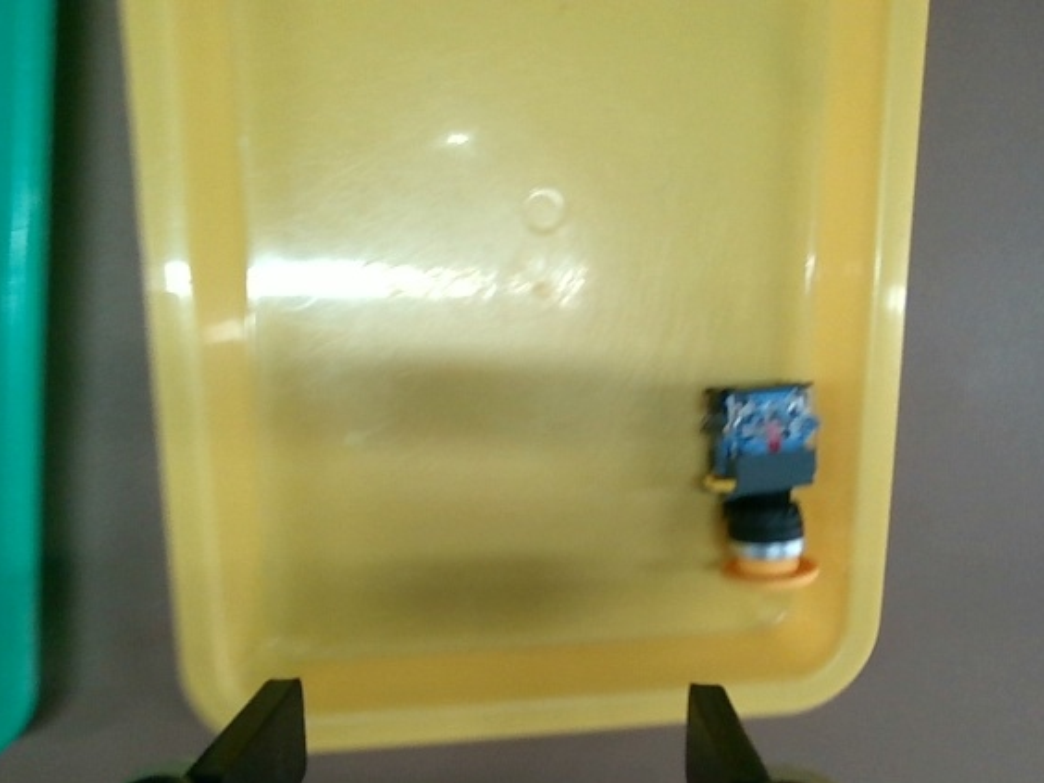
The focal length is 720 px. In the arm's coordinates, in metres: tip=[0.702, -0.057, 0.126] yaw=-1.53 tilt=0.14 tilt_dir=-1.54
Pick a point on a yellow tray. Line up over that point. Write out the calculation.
Yellow tray: at (463, 241)
Spot straight below the gripper: (475, 560)
Gap right in the image ≈ -0.002 m
Gap up in the image ≈ 0.123 m
Image right, in the arm's axes = (cos(yaw), sin(yaw)) = (cos(-1.53), sin(-1.53)) = (0.041, -0.999)
Image up, in the arm's axes = (-sin(yaw), cos(yaw)) = (0.999, 0.041)
Move = gap right · image right + gap up · image up = -0.002 · (0.041, -0.999) + 0.123 · (0.999, 0.041) = (0.123, 0.007) m
Goal = tip + move = (0.702, -0.057) + (0.123, 0.007) = (0.825, -0.050) m
Distance to move = √(0.123² + 0.007²) = 0.123 m
Lined up to begin with (within 0.02 m)? 0.123 ≥ 0.02, so no
